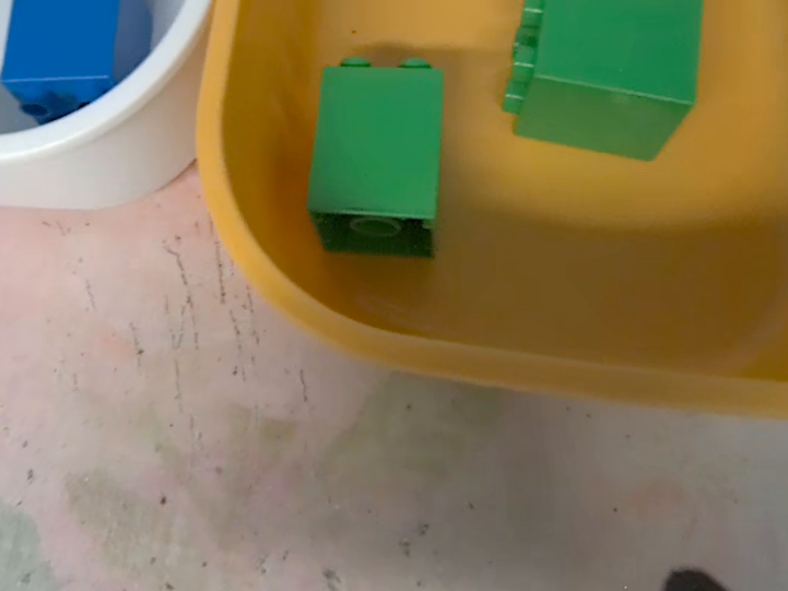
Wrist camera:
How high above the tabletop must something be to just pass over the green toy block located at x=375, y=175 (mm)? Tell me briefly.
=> It reaches 37 mm.
